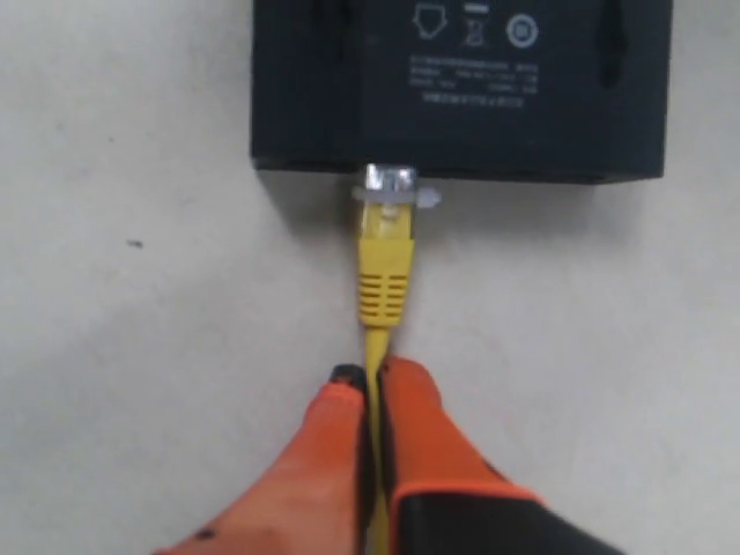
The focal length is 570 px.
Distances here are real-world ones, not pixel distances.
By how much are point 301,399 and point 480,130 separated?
70mm

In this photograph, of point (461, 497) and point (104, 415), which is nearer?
point (461, 497)

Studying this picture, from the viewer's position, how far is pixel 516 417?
0.454 ft

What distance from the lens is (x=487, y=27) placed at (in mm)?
111

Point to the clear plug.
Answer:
(391, 192)

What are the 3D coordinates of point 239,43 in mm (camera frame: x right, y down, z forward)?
(-29, -47, 128)

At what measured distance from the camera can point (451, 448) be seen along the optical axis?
0.270ft

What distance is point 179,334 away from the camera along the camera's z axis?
0.124 meters

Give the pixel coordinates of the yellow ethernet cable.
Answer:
(377, 346)

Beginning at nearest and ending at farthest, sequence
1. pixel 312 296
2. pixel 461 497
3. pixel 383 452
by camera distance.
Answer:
pixel 461 497 → pixel 383 452 → pixel 312 296

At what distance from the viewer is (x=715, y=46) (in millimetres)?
151

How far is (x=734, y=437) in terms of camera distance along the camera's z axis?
0.149 meters

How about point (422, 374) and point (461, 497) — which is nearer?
point (461, 497)

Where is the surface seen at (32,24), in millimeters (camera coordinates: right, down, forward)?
(-70, -48, 120)

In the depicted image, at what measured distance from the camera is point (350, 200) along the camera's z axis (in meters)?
0.132

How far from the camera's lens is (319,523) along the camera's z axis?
6.5 centimetres

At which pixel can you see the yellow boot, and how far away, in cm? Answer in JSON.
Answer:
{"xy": [386, 279], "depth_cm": 11.6}

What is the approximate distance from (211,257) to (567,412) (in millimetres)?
93

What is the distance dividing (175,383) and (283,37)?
0.246 feet

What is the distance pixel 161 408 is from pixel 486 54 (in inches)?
3.91
